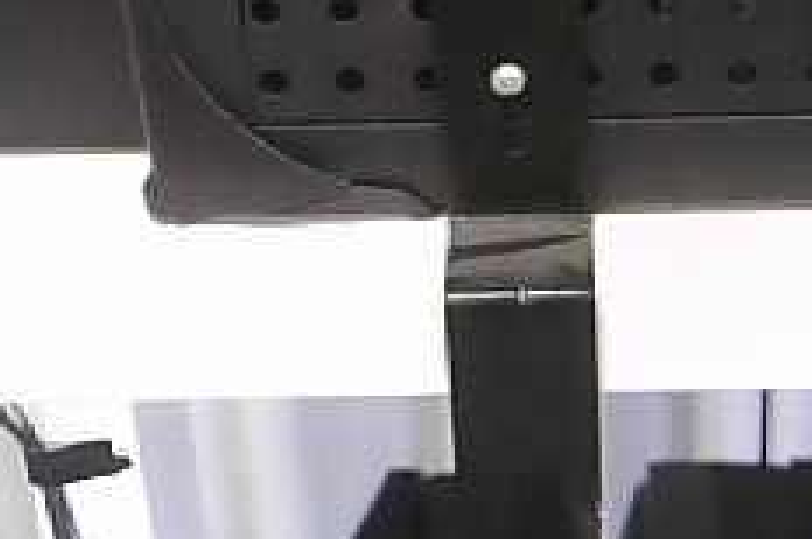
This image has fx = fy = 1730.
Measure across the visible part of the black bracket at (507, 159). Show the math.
Real size ≈ 2.8 cm
Endpoints: (450, 162), (582, 156)
Size in pixels = √((582 - 450)² + (162 - 156)²) = 132 px
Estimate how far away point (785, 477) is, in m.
0.114
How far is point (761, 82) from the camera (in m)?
0.355
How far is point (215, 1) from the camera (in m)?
0.347
